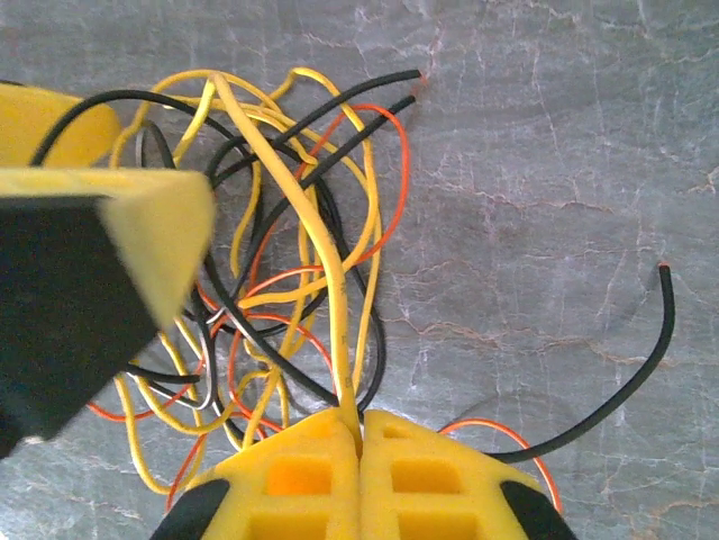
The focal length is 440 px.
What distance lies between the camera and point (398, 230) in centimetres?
17.9

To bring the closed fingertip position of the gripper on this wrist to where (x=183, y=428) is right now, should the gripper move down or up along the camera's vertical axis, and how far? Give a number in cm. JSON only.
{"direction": "down", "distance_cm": 3.5}

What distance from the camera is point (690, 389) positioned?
15.8cm

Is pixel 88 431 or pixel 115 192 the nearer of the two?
pixel 115 192

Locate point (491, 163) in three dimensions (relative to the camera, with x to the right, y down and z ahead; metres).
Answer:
(0.049, -0.039, 0.168)

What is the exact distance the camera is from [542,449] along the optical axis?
156 mm

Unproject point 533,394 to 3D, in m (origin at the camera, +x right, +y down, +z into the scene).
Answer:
(0.066, 0.050, 0.172)

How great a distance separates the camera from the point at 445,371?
18.0 cm

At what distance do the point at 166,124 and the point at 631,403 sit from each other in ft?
0.747

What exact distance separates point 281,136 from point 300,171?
1.6cm

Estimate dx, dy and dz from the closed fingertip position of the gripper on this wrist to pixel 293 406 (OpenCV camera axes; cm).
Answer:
(-3.2, 2.8, 10.4)

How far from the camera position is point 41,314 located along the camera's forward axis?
83 mm

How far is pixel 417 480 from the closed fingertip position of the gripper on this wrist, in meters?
0.023

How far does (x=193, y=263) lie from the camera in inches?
4.49

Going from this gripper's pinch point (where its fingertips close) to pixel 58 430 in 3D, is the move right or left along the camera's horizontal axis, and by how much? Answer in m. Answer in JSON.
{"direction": "left", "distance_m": 0.069}

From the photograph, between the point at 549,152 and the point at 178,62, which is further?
the point at 178,62

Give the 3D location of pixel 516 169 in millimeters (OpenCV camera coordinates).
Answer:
(58, -37, 166)

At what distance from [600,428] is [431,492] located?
0.409 feet

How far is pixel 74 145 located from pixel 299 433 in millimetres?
167

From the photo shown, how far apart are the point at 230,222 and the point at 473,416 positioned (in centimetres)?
13.4

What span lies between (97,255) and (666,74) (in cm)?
18.2

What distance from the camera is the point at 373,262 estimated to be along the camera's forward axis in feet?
0.594

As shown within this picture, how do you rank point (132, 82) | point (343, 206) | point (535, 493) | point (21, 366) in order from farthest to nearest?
point (132, 82)
point (343, 206)
point (21, 366)
point (535, 493)

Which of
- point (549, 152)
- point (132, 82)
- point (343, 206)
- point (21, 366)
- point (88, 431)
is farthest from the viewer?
point (88, 431)

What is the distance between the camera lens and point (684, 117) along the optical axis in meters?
0.150

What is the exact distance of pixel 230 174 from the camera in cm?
19.5
